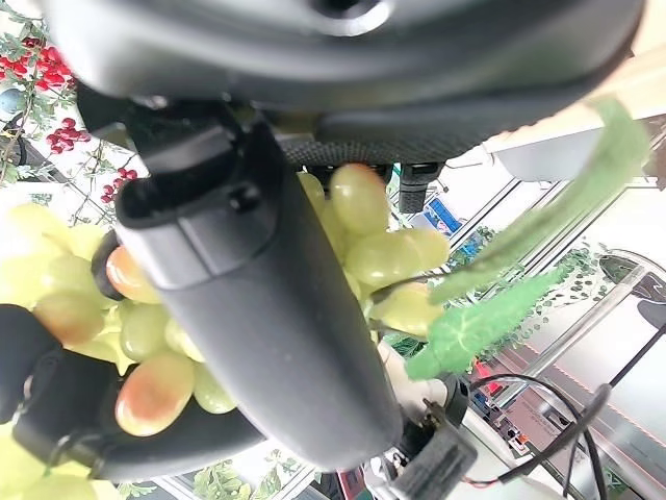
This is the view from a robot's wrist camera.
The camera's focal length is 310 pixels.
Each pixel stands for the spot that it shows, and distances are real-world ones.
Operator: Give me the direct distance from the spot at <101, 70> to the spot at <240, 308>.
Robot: Approximately 48 mm.
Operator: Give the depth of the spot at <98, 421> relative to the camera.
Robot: I'd estimate 114 mm.
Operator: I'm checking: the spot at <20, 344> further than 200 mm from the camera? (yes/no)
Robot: No
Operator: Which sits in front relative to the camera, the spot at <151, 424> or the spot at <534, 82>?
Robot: Going with the spot at <534, 82>.
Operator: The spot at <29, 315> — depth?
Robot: Roughly 112 mm from the viewpoint.
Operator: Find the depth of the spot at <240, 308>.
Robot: That's 65 mm.
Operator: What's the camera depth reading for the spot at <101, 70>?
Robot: It's roughly 52 mm from the lens.
